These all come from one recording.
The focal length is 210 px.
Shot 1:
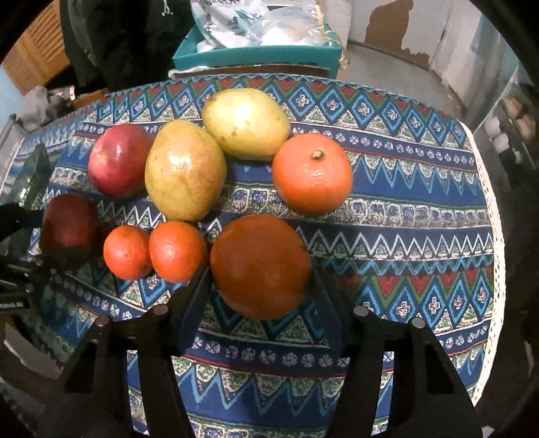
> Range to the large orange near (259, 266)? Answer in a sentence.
The depth is 101 mm.
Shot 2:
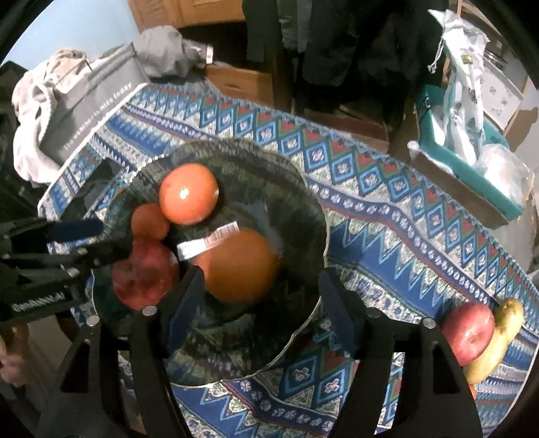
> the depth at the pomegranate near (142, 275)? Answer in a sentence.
The camera is 153 mm from the pomegranate near (142, 275).
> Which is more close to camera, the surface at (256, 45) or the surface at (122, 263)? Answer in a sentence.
That's the surface at (122, 263).
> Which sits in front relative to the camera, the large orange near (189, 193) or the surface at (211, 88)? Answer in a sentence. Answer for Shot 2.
The closer one is the large orange near (189, 193).
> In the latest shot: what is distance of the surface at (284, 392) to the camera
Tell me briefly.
Estimated at 121 mm.
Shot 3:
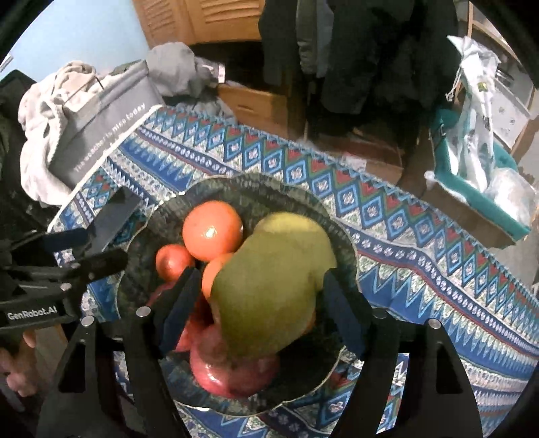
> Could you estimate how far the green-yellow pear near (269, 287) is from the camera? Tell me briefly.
Maybe 106 mm.
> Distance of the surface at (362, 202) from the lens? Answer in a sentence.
It's about 229 mm away.
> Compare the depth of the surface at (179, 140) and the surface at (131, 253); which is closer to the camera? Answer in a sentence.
Pretty sure it's the surface at (131, 253).
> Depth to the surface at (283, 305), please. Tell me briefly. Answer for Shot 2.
Estimated at 171 mm.
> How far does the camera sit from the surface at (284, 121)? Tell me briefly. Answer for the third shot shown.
Maybe 677 mm.
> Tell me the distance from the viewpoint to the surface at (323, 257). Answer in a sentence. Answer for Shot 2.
It's 146 mm away.
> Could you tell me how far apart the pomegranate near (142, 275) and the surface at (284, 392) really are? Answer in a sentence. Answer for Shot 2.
It's about 153 mm.
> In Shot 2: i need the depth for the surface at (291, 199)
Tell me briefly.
Depth: 200 mm.
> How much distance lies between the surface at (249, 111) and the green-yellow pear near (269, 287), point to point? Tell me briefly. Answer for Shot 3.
roughly 780 mm
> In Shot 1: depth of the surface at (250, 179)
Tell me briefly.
Close to 187 mm.
